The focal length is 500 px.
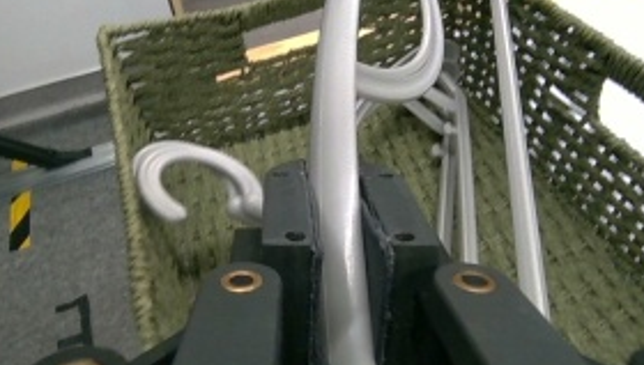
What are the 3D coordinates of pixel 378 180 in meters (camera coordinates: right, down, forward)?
(0.011, -0.001, 0.105)

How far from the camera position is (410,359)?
0.274 feet

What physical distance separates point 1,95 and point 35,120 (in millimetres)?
118

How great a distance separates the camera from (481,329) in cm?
6.5

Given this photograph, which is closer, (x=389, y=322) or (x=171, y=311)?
(x=389, y=322)

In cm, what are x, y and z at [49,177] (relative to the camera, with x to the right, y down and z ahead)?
(-70.5, -1.2, 122.5)

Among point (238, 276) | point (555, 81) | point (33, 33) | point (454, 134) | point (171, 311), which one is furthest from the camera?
point (33, 33)

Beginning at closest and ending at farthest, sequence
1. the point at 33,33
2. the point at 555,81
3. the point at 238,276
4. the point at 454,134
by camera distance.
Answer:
1. the point at 238,276
2. the point at 555,81
3. the point at 454,134
4. the point at 33,33

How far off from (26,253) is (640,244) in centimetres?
115.8

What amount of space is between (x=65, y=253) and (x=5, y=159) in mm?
413

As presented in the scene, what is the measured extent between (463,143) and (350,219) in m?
0.27

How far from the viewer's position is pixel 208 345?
60mm

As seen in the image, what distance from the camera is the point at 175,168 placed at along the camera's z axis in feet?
1.22

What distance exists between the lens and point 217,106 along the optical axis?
1.191ft

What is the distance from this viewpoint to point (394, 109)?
401 mm

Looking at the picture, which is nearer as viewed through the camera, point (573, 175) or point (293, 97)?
point (573, 175)

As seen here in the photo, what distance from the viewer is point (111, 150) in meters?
1.28

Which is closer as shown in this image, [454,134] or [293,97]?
[454,134]

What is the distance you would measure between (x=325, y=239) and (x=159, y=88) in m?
0.28

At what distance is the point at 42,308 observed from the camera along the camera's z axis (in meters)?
0.98

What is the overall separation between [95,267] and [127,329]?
7.04 inches

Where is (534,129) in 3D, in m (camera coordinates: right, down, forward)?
(0.140, -0.035, 0.342)

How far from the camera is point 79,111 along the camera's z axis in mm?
1408
